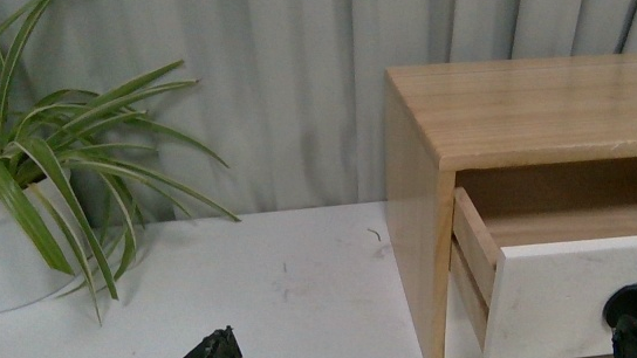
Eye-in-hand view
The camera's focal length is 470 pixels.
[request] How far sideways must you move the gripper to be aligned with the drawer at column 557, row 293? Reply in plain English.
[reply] I need to move sideways to line up with the drawer at column 557, row 293, and the move is 88mm right.
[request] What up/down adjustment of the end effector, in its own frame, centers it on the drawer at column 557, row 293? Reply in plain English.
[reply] The TCP, moving up or down in the gripper frame to center on the drawer at column 557, row 293, needs to go 81mm down.
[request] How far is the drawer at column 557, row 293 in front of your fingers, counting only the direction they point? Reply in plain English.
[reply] Along the gripper's pointing direction, the drawer at column 557, row 293 lies ahead of the fingertips by 111mm.
